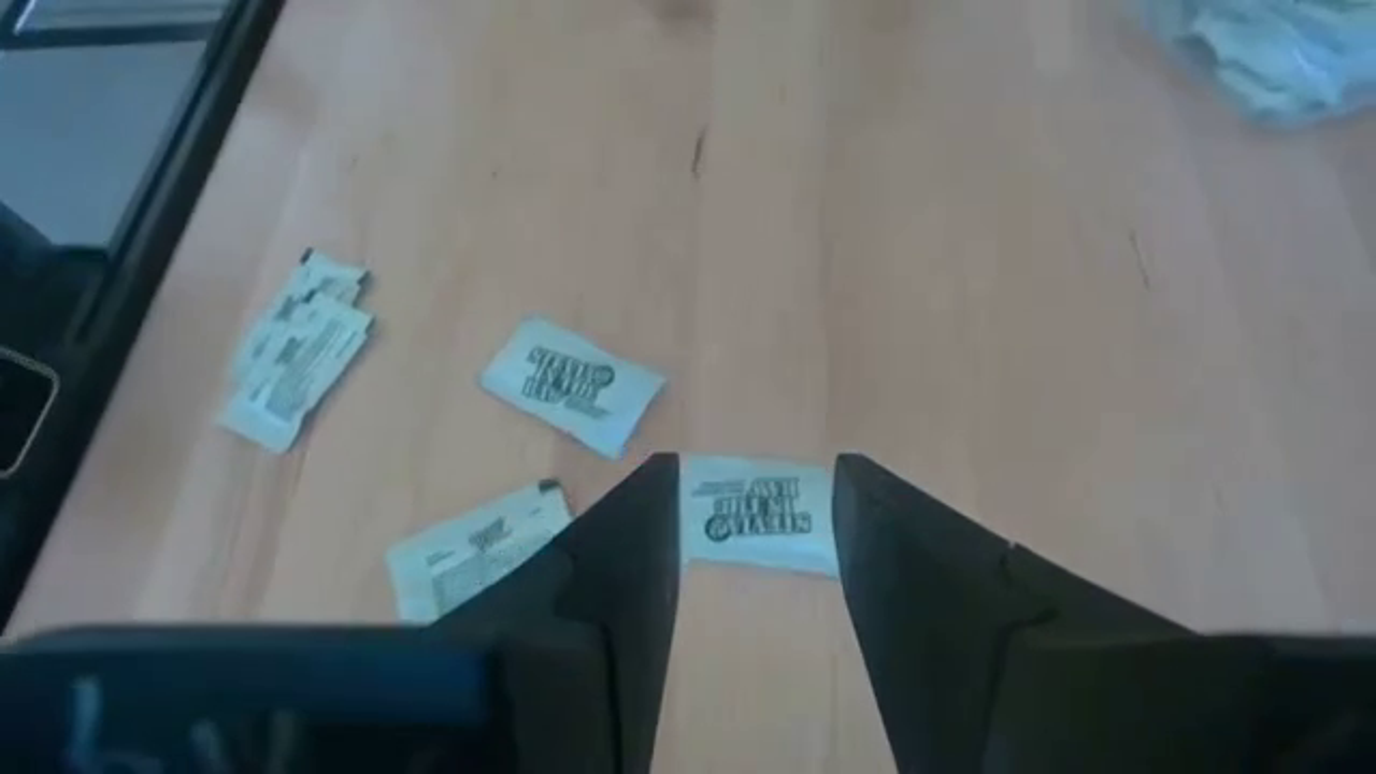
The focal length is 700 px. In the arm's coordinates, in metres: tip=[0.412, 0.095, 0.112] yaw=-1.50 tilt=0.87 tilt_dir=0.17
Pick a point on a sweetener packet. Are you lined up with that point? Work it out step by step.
Sweetener packet: pixel (753, 512)
Spot straight below the gripper: (760, 635)
Error right in the image ~ 0.000 m
Error up in the image ~ 0.038 m
Image right, in the arm's axes = (cos(yaw), sin(yaw)) = (cos(-1.50), sin(-1.50)) = (0.071, -0.997)
Image up, in the arm's axes = (-sin(yaw), cos(yaw)) = (0.997, 0.071)
Move = error right * image right + error up * image up = 0.000 * (0.071, -0.997) + 0.038 * (0.997, 0.071) = (0.038, 0.003) m
Target = tip + move = (0.412, 0.095) + (0.038, 0.003) = (0.450, 0.098) m
Distance to move = sqrt(0.038**2 + 0.003**2) = 0.038 m
Lined up (within 0.02 m)? 0.038 >= 0.02, so no
